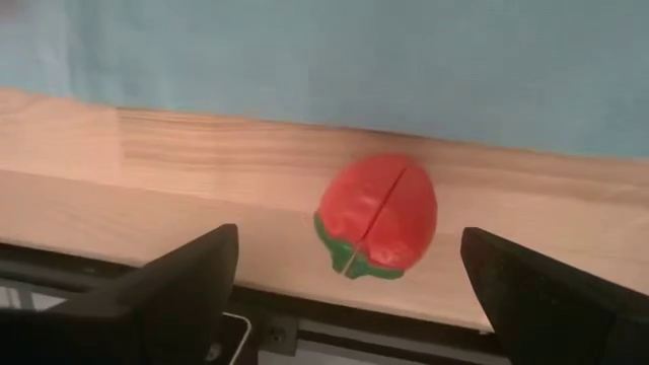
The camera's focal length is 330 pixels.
lateral correction for the blue cloth located at (x=335, y=61): 7 millimeters left.
lateral correction for the strawberry located at (x=377, y=215): 6 millimeters right.
remaining gripper advance to the blue cloth located at (x=335, y=61): 39 millimeters.
